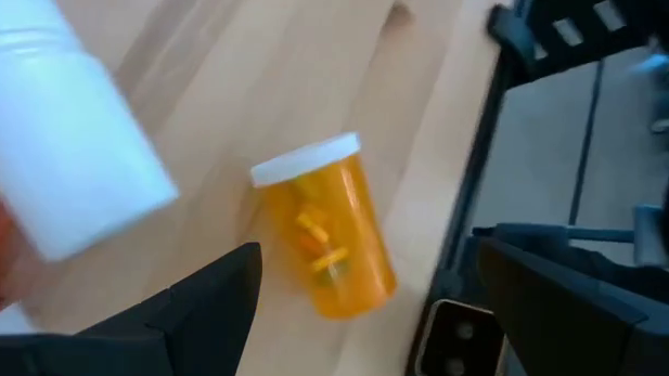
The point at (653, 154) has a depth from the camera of 2.223 meters.
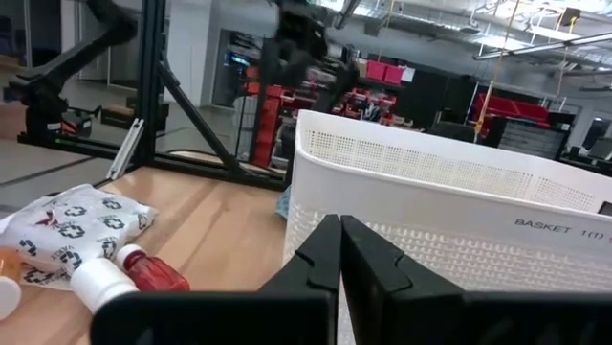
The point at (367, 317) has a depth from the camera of 0.071 meters.
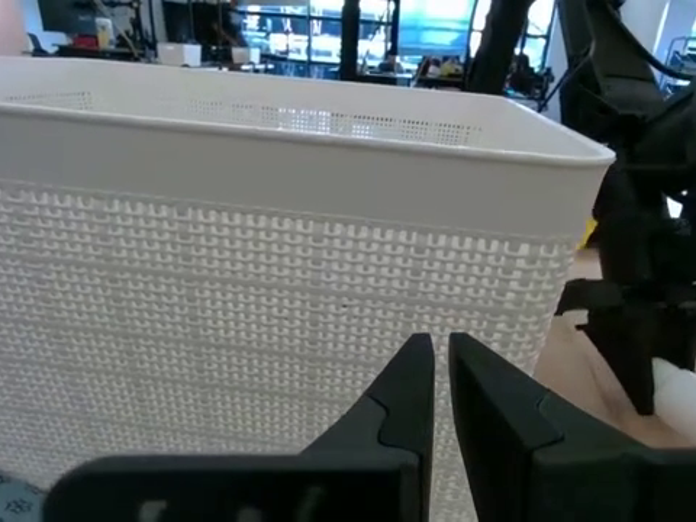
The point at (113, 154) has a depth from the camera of 0.135 meters.
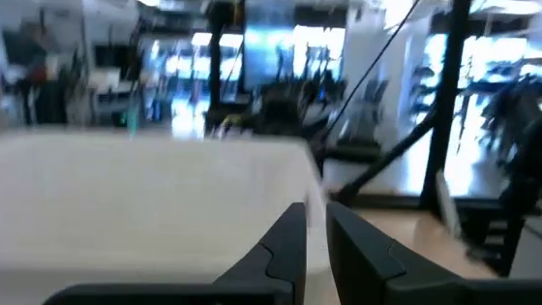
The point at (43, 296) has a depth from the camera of 0.148 meters.
